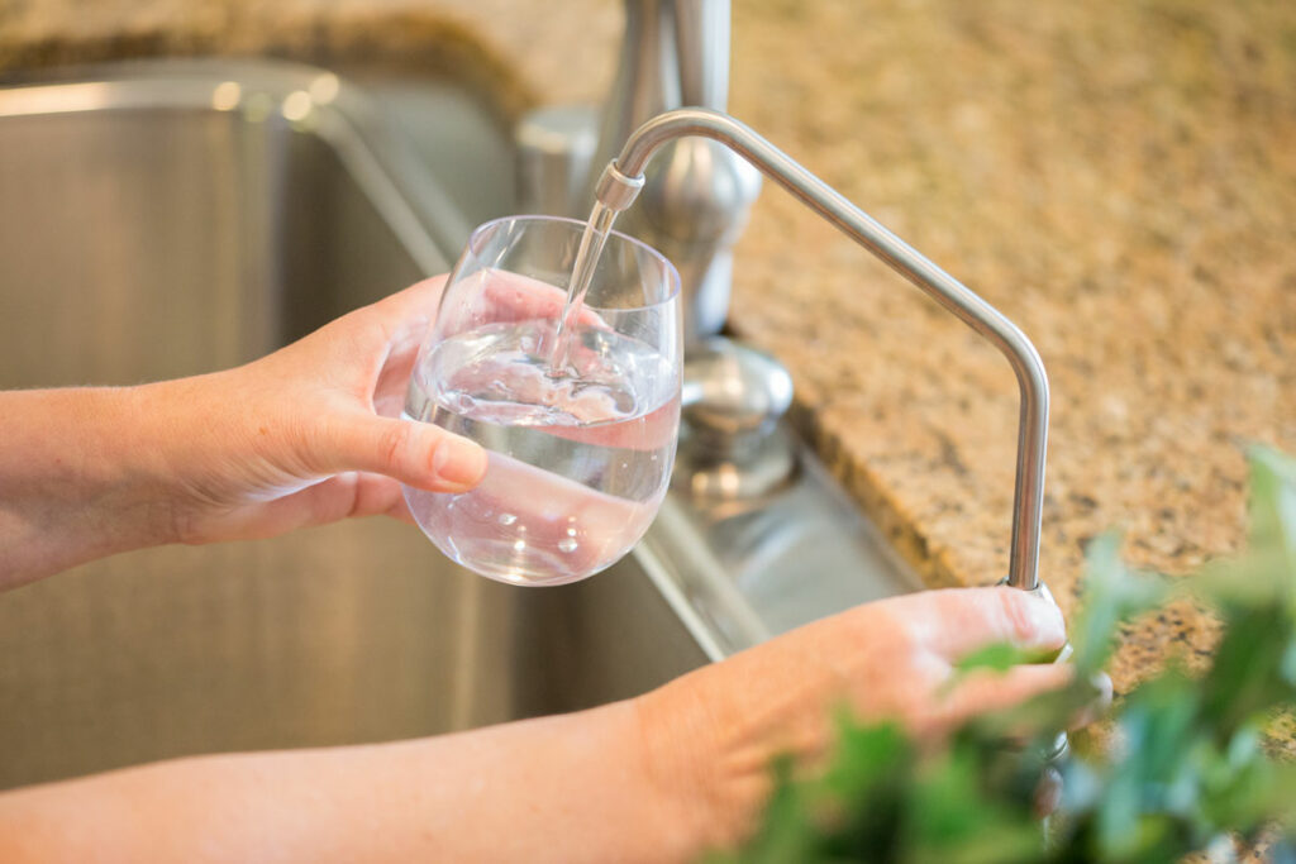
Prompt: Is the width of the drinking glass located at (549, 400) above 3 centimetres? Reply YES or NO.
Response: YES

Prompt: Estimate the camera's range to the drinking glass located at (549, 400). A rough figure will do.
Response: Close to 62 centimetres.

